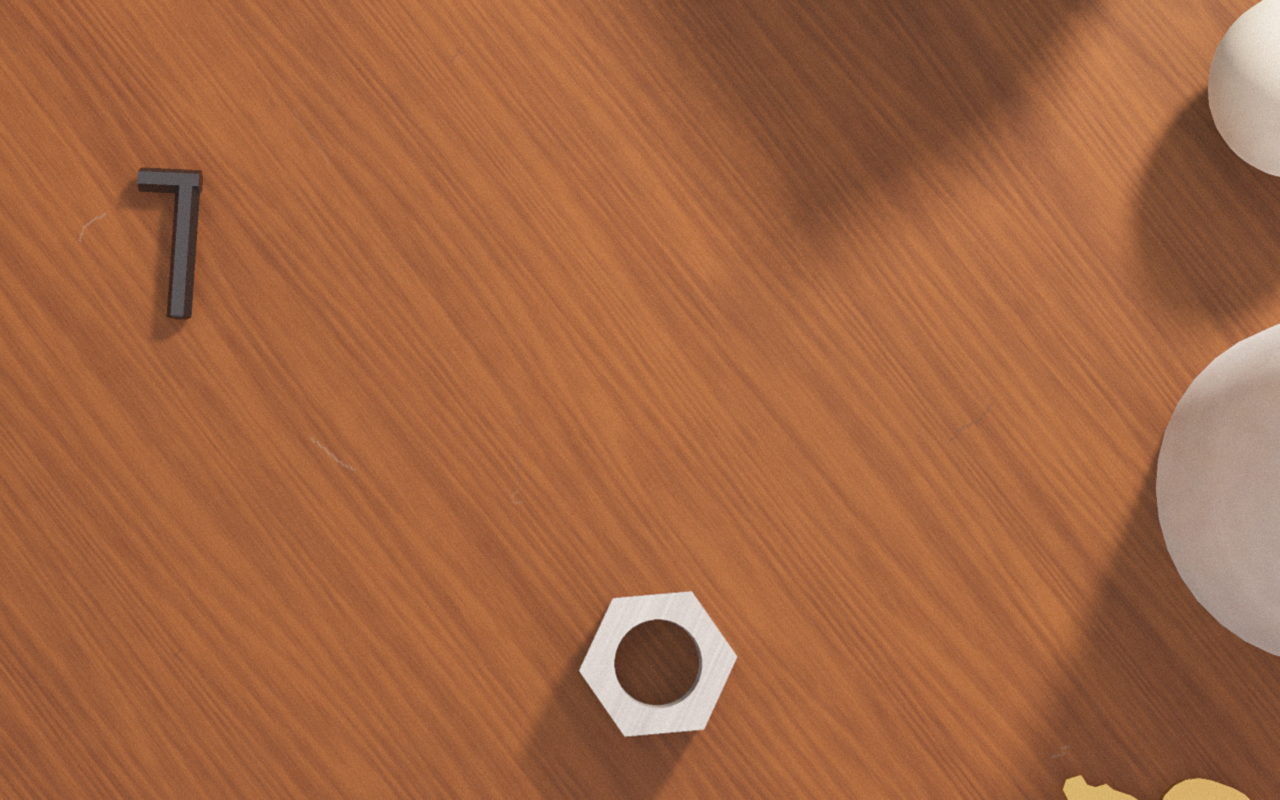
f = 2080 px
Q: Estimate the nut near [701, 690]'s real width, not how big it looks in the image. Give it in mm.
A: Roughly 32 millimetres.
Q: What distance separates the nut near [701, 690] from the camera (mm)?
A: Roughly 485 millimetres.
